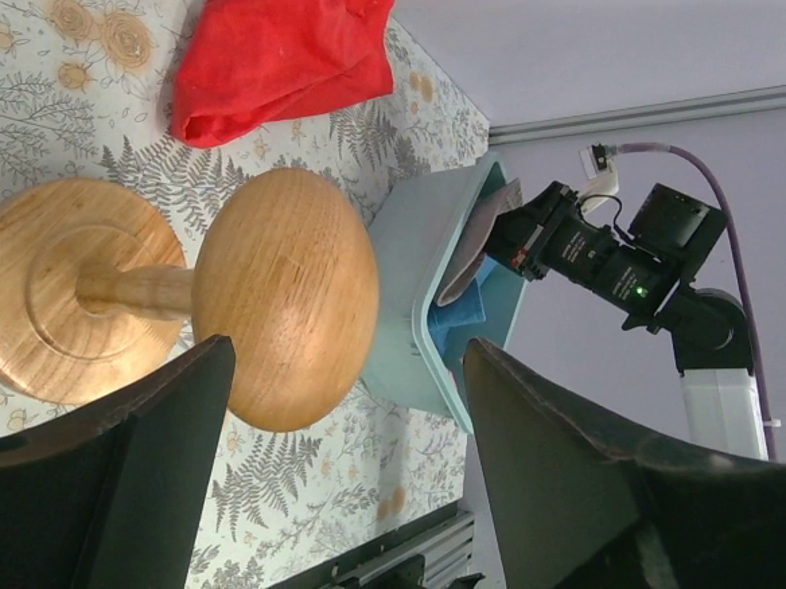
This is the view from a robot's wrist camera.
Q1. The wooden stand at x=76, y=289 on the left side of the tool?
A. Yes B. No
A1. A.

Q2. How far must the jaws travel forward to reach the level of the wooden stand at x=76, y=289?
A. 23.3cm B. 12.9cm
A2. B.

